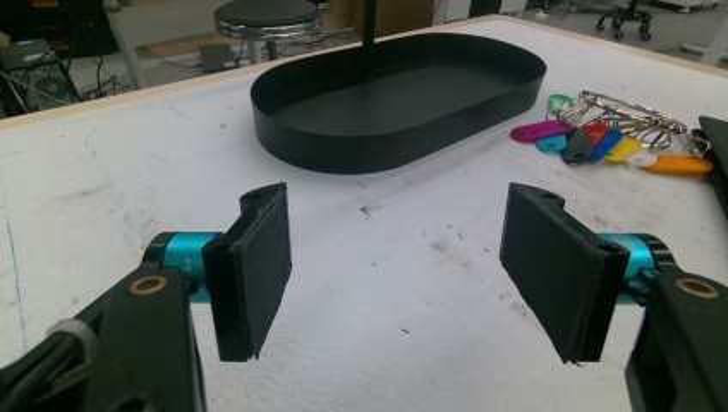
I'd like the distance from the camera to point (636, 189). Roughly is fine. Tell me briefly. Close to 26 centimeters.
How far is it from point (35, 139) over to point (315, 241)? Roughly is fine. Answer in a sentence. I'd say 25 centimeters.
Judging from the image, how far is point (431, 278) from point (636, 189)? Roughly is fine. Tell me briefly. About 17 centimeters apart.
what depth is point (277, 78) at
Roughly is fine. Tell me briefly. Maybe 33 centimeters.
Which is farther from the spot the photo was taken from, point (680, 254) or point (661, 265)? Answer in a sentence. The farther one is point (680, 254).
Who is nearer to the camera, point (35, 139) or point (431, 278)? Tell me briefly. Point (431, 278), I think.
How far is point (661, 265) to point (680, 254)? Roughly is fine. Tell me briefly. About 18 centimeters, straight-line.
